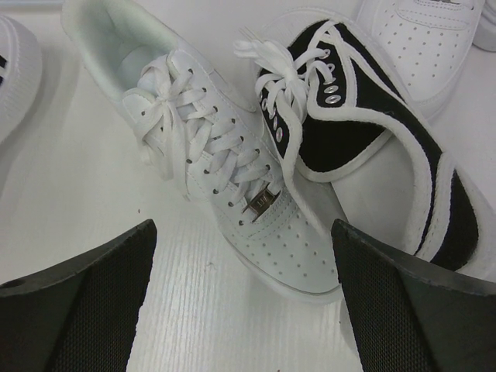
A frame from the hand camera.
Q: If pixels are streamed from the bottom row upward, does the white shoe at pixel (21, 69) arrive after the white sneaker at pixel (195, 128)?
A: yes
Q: If the gripper was sweeping leftward in the camera view to line up with the white shoe and stopped now, which describes its error, overshot or stopped short?
A: stopped short
Q: With the camera looking straight north, which compass direction, west or east, leads from the white sneaker at pixel (195, 128) toward the white shoe?
A: west
Q: In which direction, rightward or leftward from the camera, would a sideways sweep of the black-and-white sneaker at pixel (343, 123) bring it into contact with the white sneaker at pixel (195, 128)?
A: leftward
Q: Under the rule 'ignore the white shoe unless it is the farther of it and the black-and-white sneaker at pixel (343, 123) from the lens', is the white shoe ignored?
A: no
Q: Would a sideways shift to the camera's right take the gripper away from or toward the black-and-white sneaker at pixel (343, 123)?
A: toward
